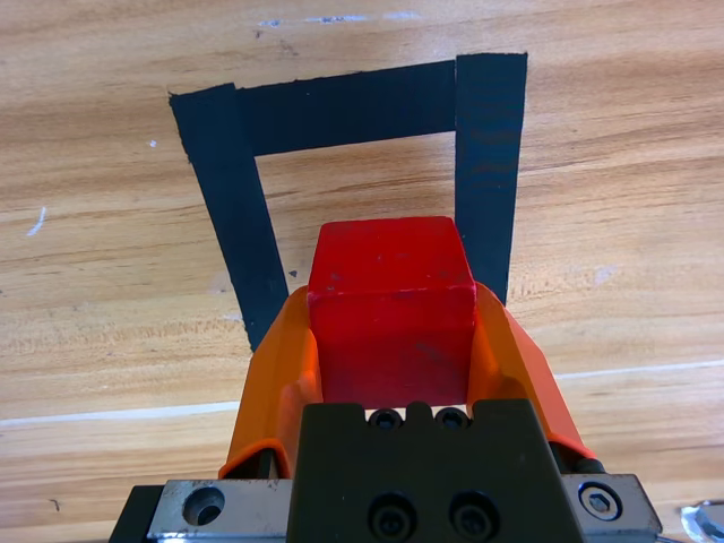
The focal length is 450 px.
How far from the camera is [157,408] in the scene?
0.203 meters

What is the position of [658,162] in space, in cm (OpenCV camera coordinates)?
(9.5, -3.6, 14.0)

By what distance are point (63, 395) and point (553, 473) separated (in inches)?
8.26

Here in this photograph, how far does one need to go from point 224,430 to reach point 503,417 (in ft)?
0.557

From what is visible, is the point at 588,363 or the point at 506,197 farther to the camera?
the point at 588,363

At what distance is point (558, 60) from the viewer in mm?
124

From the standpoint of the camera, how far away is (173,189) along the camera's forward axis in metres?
0.144

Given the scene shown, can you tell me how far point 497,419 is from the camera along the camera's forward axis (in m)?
0.076

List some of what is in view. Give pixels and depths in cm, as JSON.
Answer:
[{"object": "red cube", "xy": [391, 321], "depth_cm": 10.9}]

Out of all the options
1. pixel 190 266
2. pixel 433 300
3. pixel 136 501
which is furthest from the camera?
pixel 190 266

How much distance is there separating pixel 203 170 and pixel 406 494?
0.115 m

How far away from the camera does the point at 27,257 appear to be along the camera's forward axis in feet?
0.517

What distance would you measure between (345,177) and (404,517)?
0.103m

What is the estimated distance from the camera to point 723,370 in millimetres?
192

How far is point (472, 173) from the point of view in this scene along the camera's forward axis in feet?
0.465

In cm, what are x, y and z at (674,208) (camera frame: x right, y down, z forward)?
(10.6, -2.2, 14.9)

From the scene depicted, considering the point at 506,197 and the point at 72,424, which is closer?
the point at 506,197

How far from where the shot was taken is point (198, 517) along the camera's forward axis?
0.075 metres
